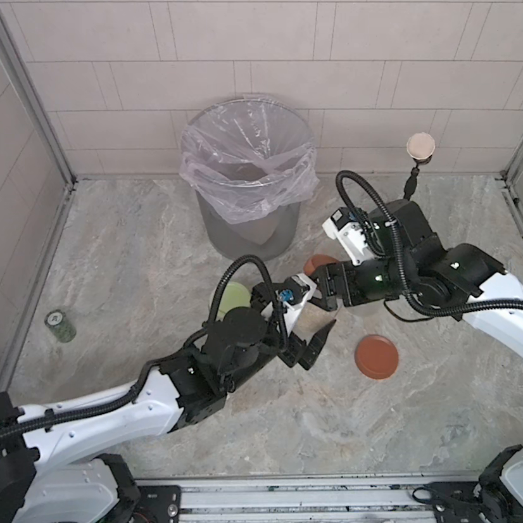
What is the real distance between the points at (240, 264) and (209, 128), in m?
0.481
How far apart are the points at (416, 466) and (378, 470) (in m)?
0.065
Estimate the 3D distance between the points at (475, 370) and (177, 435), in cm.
56.9
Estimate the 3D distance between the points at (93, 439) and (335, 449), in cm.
47.3
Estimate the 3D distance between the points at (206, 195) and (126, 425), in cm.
46.4
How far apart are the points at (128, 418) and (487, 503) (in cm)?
52.8
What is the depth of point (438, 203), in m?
1.180
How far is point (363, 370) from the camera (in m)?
0.889
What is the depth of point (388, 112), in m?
1.125
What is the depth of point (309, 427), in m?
0.829
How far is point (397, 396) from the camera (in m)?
0.866
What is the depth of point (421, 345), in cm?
92.9
